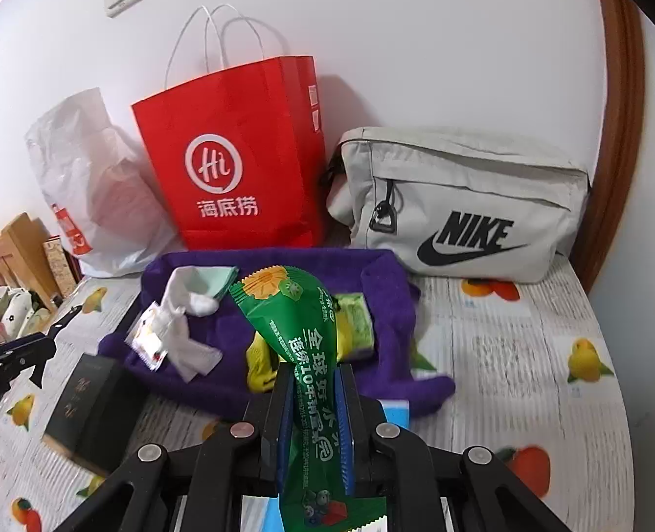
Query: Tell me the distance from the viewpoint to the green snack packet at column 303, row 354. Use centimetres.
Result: 11.0 centimetres
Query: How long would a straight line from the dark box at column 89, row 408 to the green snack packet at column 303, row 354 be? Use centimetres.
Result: 24.9 centimetres
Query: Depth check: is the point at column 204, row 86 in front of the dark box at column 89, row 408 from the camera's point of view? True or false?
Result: False
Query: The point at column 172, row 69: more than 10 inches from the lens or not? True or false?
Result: True
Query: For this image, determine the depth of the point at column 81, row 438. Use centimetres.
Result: 16.8 centimetres
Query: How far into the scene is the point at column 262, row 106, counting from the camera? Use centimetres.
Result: 29.9 centimetres
